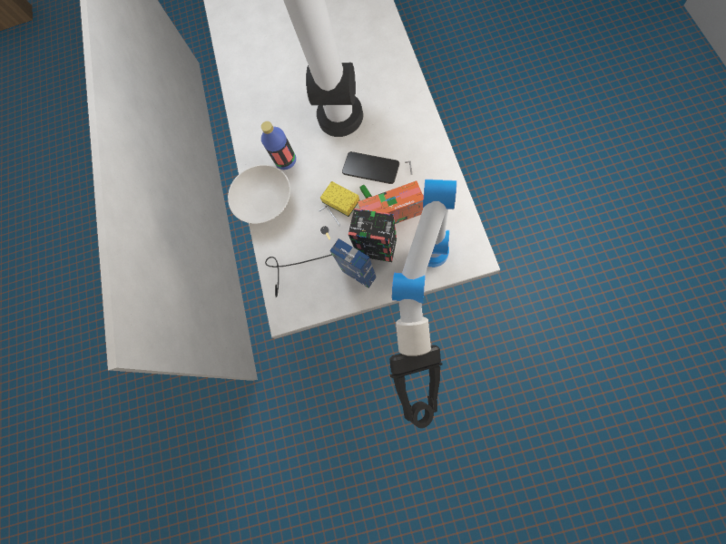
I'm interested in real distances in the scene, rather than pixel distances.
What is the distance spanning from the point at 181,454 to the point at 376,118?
4.873ft

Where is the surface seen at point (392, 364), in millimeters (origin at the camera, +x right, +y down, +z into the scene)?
(62, 195, 863)

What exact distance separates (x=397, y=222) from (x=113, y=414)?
1495mm

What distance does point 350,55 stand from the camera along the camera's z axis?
4.288 feet

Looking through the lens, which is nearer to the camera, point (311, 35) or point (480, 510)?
point (311, 35)

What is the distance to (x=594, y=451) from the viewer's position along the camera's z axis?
1483 mm

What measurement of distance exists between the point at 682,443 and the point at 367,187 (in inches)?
56.27

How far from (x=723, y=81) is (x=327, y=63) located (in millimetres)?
1907

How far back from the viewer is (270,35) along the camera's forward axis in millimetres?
1371

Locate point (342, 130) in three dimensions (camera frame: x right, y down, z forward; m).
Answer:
(-0.059, -0.412, 1.196)

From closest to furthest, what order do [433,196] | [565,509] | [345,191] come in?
[433,196] < [345,191] < [565,509]

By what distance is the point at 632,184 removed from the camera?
5.706 ft

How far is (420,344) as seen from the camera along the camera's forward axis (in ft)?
2.807

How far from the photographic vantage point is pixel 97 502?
1.647 meters

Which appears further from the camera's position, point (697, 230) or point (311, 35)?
point (697, 230)

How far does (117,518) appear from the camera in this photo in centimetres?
162.2

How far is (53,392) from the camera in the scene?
1.801 metres
